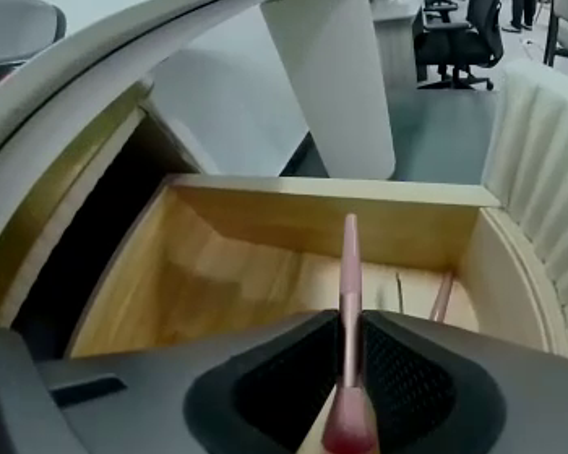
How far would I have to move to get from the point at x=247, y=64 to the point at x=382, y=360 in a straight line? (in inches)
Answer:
36.1
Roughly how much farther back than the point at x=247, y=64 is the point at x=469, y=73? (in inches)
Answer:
14.4
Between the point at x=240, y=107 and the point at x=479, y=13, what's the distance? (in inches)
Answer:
58.6
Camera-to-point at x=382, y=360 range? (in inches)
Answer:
3.4
